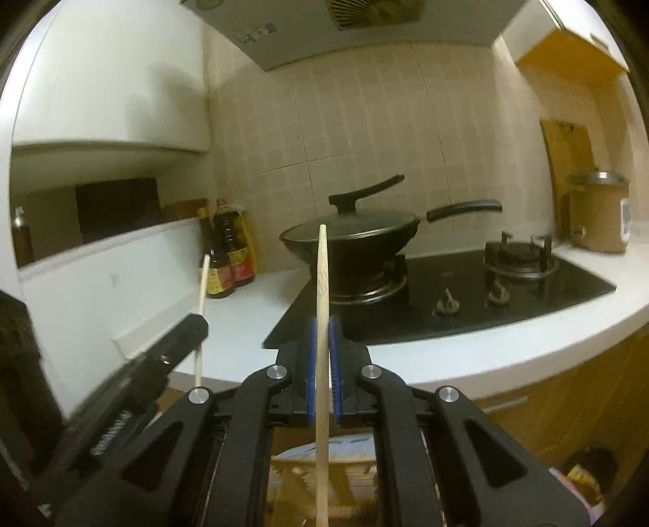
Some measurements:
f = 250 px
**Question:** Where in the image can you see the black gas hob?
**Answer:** (467, 300)

